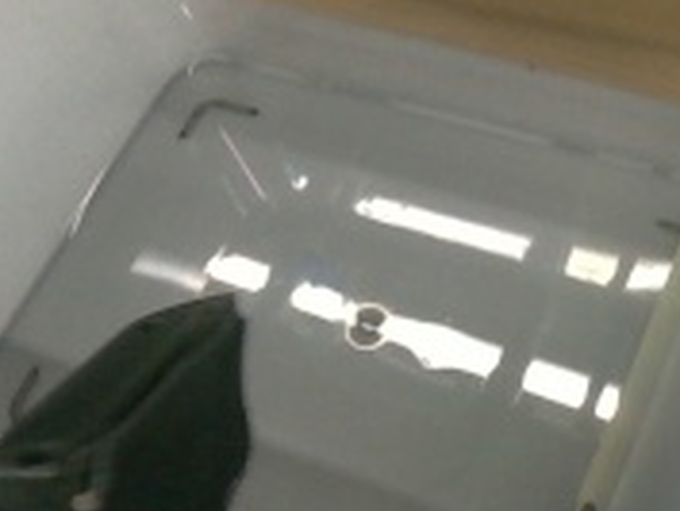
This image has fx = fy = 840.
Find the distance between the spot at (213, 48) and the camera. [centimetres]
32.6
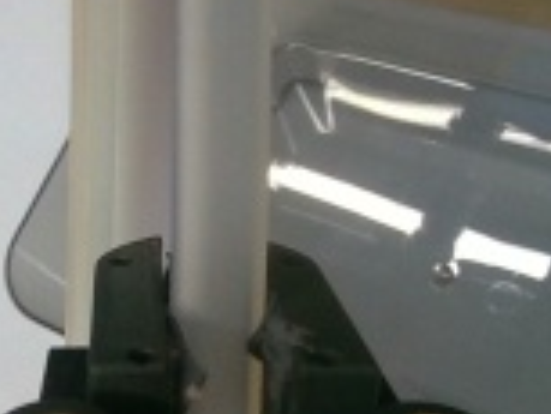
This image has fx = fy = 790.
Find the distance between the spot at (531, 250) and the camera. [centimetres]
31.2
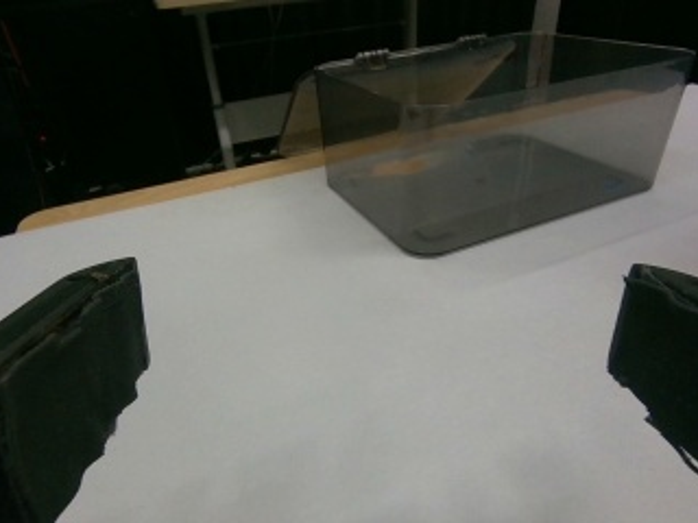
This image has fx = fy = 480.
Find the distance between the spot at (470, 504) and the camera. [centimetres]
17.4
